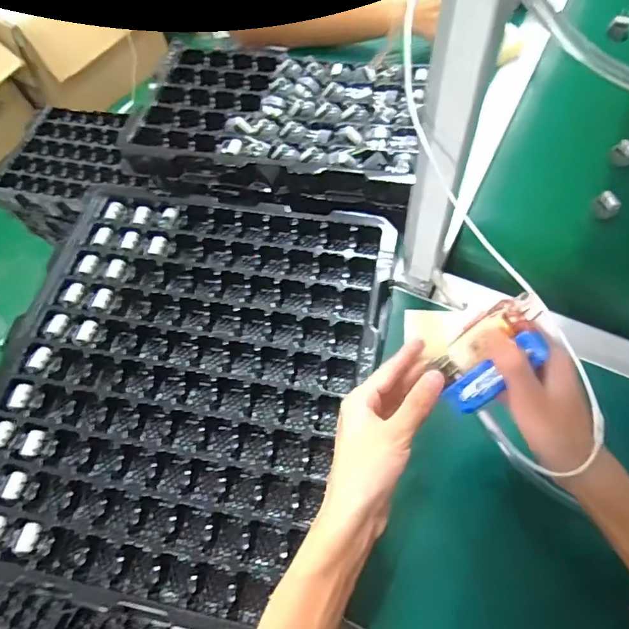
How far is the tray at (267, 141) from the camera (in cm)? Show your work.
Opposite edges: (132, 114), (416, 156)
Actual size ≈ 34.1 cm
Size in pixels = √((416 - 132)² + (156 - 114)²) = 287 px
Focal length ≈ 490 px
Depth = focal length × actual size / size in pixels = 490 × 34.1 / 287 = 58.2 cm
